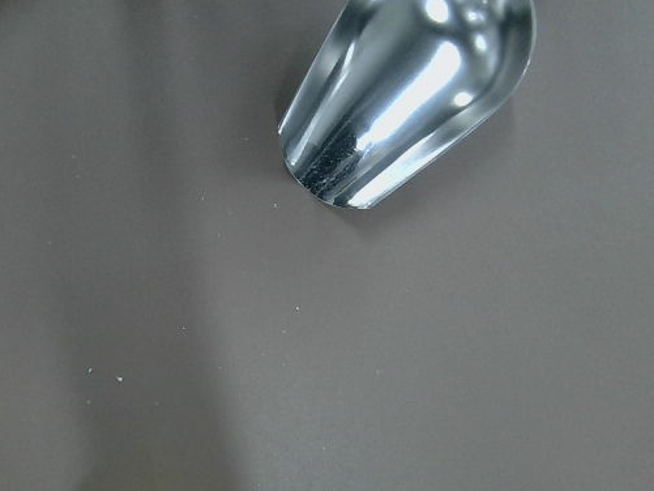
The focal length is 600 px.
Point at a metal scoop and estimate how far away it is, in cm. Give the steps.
Position in the image: (426, 51)
Edges: (332, 28), (478, 125)
Apparent span = √((478 - 332)² + (125 - 28)²) = 175 px
Actual span ≈ 9.5 cm
Distance = focal length × actual span / apparent span = 600 × 9.5 / 175 = 32.6 cm
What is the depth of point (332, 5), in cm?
35.5
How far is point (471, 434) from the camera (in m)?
0.364
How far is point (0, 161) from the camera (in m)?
0.374
